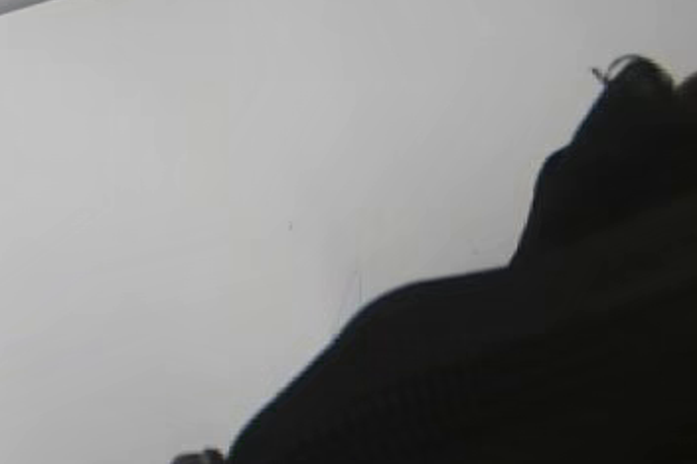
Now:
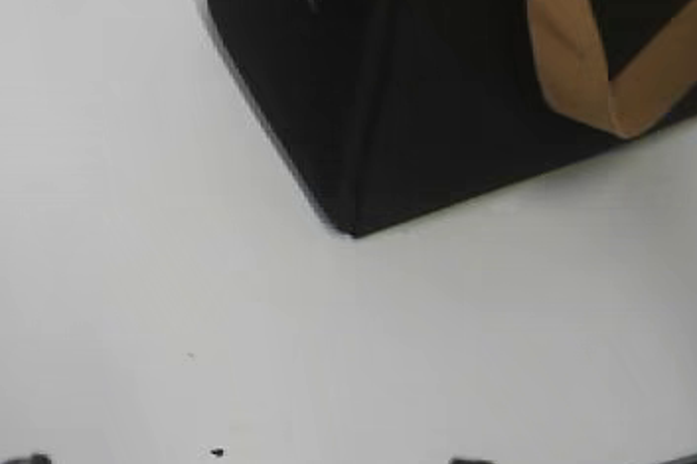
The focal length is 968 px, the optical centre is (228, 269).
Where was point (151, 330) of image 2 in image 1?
out of view
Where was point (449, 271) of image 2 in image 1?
out of view
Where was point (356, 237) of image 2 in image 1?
out of view
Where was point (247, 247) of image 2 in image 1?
out of view
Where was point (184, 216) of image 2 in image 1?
out of view
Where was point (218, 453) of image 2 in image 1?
out of view
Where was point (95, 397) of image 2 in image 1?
out of view
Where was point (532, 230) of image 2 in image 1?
out of view
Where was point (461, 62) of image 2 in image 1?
out of view
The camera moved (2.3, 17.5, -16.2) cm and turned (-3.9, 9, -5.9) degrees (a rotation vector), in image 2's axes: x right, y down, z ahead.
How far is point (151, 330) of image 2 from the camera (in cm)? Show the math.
Match in image 1: out of view, so can't triangulate
Estimated depth ≈ 40.0 cm
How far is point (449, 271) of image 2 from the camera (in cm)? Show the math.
Match in image 1: out of view, so can't triangulate
Estimated depth ≈ 42.1 cm
